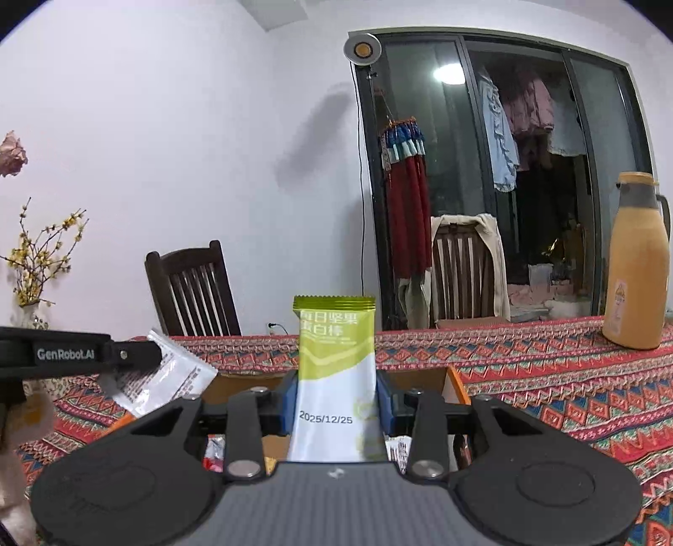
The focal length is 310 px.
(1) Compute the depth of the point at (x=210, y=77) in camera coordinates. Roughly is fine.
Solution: 43 inches.
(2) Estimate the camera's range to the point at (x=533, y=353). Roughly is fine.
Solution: 18 inches.
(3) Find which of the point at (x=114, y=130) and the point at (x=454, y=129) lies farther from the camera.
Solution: The point at (x=454, y=129).
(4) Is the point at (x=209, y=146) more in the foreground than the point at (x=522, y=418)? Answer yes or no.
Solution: No.
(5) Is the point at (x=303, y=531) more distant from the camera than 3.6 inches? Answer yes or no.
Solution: No.
